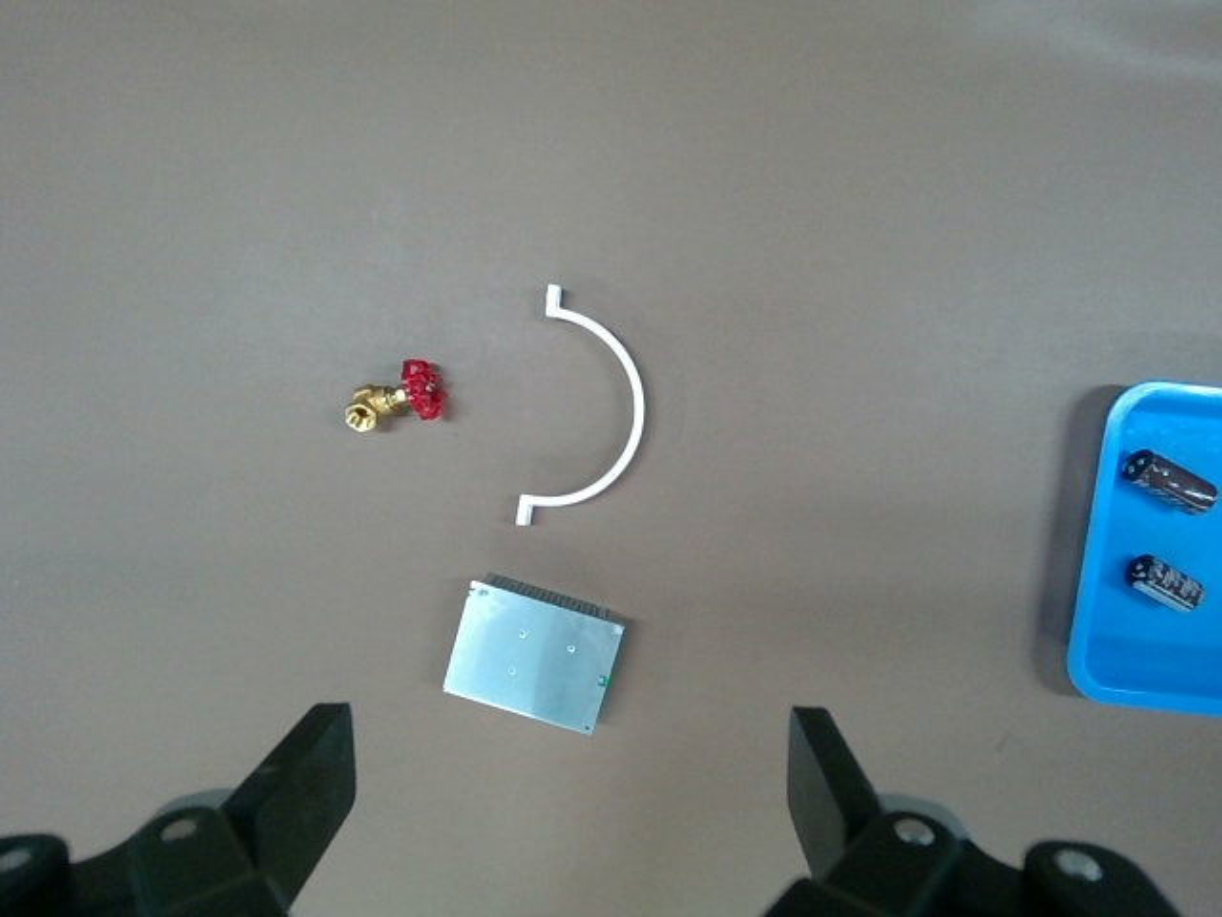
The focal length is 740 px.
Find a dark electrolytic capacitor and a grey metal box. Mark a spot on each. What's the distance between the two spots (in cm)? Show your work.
Dark electrolytic capacitor: at (1148, 469), depth: about 57.6 cm
Grey metal box: at (537, 650), depth: about 60.6 cm
Difference in the image plane: about 50.5 cm
Depth difference = 60.6 - 57.6 = 3.0 cm
Straight-line distance = sqrt(difference in the image plane^2 + depth difference^2) = sqrt(50.5^2 + 3.0^2) = 50.6 cm
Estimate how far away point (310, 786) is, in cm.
12.9
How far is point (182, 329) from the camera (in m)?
0.631
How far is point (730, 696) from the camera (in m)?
0.641
